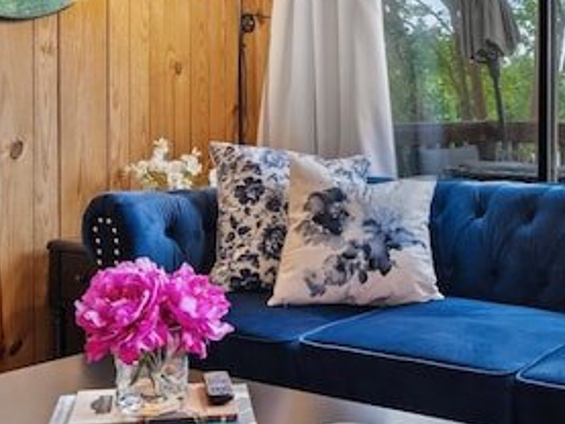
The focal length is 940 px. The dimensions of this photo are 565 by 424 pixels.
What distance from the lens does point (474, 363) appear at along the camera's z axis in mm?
2068

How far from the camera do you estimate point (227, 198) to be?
2.95 m

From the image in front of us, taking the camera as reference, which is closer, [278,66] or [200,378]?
[200,378]

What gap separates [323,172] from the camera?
111 inches

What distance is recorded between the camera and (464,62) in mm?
3416

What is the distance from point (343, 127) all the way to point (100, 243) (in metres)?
1.09

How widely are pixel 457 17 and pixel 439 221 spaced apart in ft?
3.07

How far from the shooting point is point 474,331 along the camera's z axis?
7.52 feet

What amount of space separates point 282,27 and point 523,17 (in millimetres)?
912

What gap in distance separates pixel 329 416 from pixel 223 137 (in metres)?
2.24

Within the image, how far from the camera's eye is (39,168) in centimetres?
324

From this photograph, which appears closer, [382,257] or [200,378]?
[200,378]

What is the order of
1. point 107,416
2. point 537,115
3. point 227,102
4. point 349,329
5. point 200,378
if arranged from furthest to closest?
1. point 227,102
2. point 537,115
3. point 349,329
4. point 200,378
5. point 107,416

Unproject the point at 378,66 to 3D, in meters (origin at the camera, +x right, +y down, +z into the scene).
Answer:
(0.34, -0.53, 3.36)

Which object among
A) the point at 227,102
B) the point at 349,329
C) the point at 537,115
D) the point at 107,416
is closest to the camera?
the point at 107,416

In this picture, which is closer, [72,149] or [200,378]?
[200,378]

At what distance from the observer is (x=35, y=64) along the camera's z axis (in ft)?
10.5

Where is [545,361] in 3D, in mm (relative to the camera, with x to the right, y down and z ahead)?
(572, 327, 2036)

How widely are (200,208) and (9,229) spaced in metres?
0.65

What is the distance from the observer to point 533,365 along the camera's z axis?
2.02 meters

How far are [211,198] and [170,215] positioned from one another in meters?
0.21

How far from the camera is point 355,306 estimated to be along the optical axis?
2654mm

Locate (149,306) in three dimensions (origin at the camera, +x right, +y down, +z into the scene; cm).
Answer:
(-21, 15, 156)
